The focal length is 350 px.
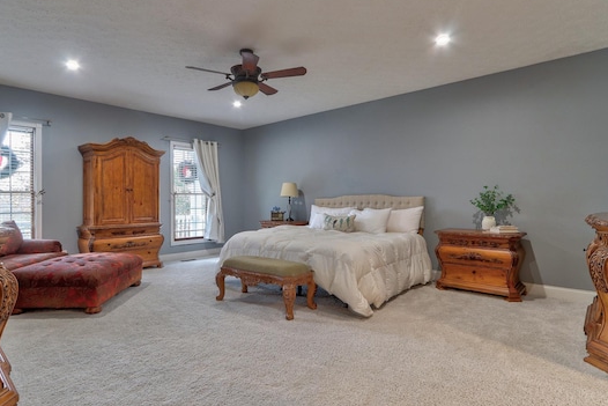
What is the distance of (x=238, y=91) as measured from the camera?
3.58 meters

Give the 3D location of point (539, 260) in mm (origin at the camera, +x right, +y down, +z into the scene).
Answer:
(2775, 692, 4349)

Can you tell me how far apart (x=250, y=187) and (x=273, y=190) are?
27.7 inches

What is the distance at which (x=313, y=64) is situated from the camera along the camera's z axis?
410 cm

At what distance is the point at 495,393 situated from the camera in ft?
6.64

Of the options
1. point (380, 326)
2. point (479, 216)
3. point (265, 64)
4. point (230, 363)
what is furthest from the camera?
point (479, 216)

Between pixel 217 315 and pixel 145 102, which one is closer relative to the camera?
pixel 217 315

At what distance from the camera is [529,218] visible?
14.5ft

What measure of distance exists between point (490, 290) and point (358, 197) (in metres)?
2.35

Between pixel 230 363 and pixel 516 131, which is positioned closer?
pixel 230 363

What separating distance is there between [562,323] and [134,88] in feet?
18.4

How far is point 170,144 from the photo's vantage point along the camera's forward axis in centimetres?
644

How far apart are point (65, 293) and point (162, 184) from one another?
3316mm

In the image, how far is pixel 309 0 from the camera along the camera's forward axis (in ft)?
9.23

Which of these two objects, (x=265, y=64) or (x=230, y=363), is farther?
(x=265, y=64)

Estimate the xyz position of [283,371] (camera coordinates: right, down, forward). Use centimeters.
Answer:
(-14, 108, 220)

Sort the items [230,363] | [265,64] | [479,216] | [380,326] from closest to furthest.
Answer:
1. [230,363]
2. [380,326]
3. [265,64]
4. [479,216]

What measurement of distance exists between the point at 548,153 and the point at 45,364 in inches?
210

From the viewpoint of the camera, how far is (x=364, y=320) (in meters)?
3.23

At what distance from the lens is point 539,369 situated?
234 cm

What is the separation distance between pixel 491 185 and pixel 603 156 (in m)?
1.09

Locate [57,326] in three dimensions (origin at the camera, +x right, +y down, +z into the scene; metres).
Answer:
(-2.21, 1.10, 2.91)

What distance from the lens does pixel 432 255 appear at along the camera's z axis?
5.15 m
